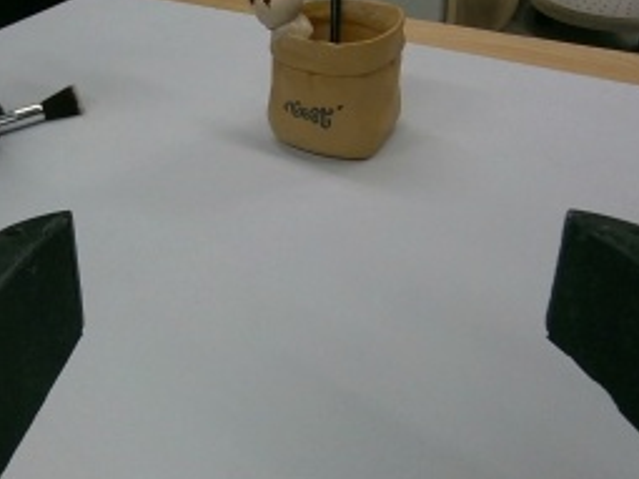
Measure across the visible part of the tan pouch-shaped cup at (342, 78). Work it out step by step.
Real size: about 7.5 cm
Endpoints: (272, 73), (399, 82)
Apparent size = sqrt((399 - 272)^2 + (82 - 73)^2) = 127 px
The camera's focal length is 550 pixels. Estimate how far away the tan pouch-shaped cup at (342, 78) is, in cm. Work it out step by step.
Depth = focal length * real size / apparent size = 550 * 7.5 / 127 = 32.5 cm
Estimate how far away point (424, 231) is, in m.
0.281
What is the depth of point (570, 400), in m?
0.203
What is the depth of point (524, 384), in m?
0.209
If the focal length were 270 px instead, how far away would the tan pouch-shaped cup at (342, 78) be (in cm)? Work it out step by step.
Depth = focal length * real size / apparent size = 270 * 7.5 / 127 = 15.9 cm
